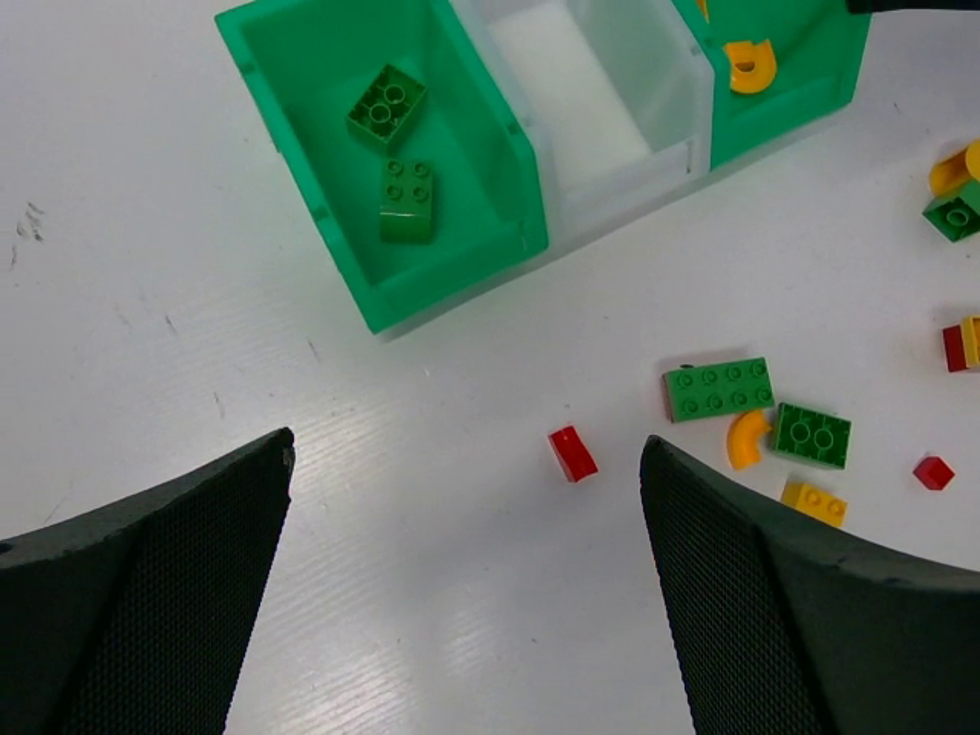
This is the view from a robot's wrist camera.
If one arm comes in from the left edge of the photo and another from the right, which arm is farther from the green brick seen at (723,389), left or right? Left.
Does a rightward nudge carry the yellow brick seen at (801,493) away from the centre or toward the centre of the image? Away from the centre.
